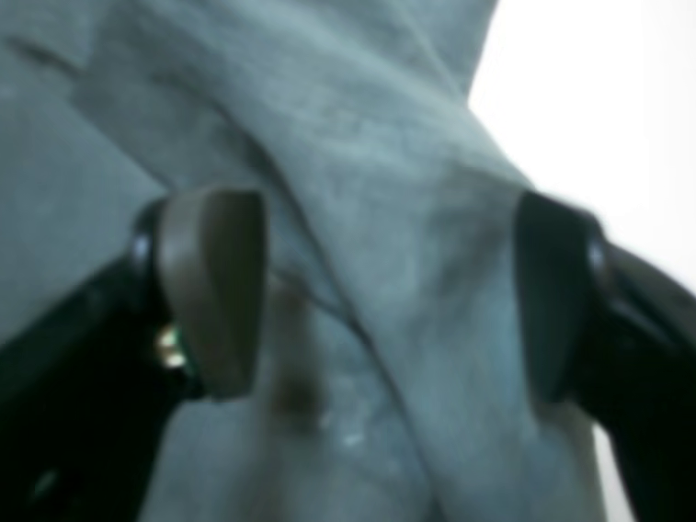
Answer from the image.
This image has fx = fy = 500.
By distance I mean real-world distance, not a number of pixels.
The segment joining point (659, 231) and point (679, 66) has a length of 4.9 centimeters.
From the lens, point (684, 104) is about 14.1 centimeters away.
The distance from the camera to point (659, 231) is 14.5 centimeters.
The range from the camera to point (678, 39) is 14.0 centimeters.
